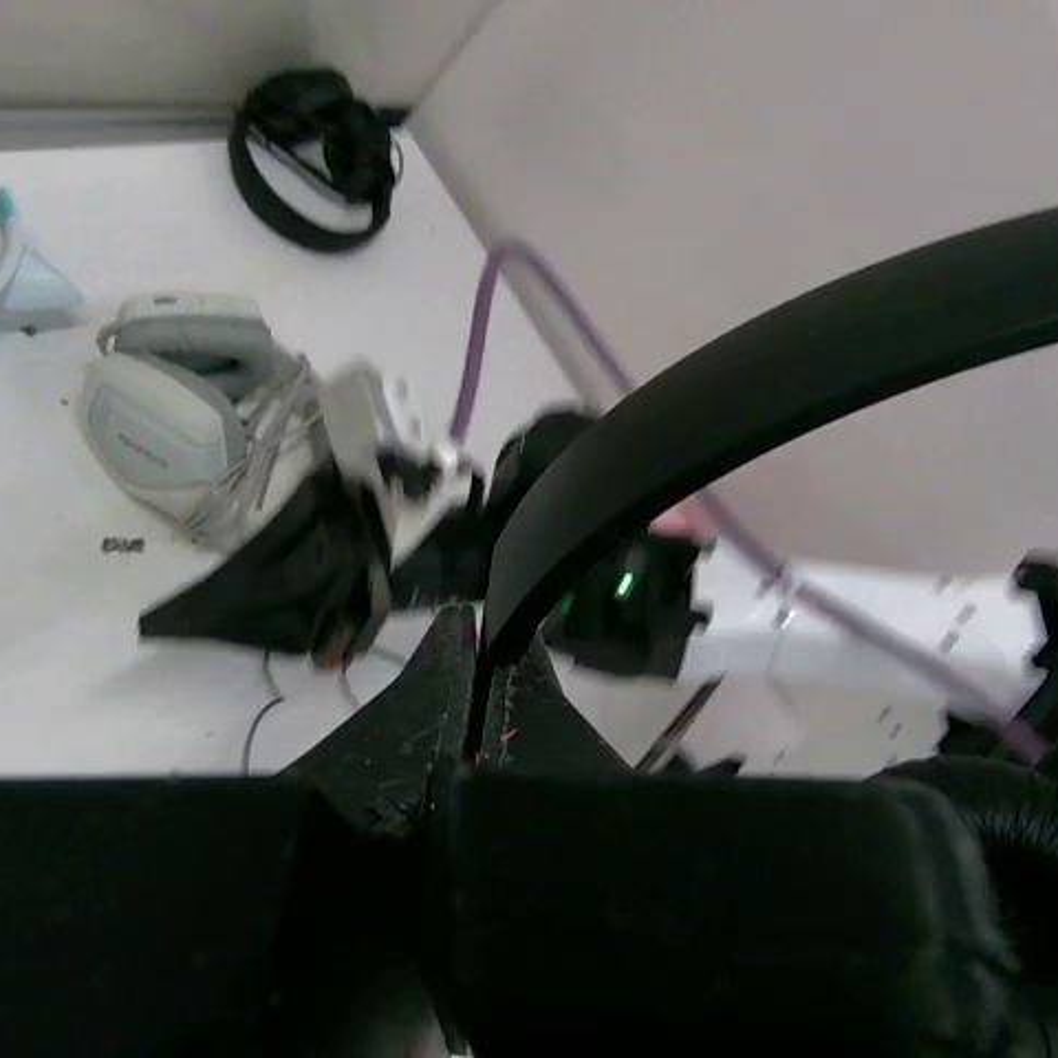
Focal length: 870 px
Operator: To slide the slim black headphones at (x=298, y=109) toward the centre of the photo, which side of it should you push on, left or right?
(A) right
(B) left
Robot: B
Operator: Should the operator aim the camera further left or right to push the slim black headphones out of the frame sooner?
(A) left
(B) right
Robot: B
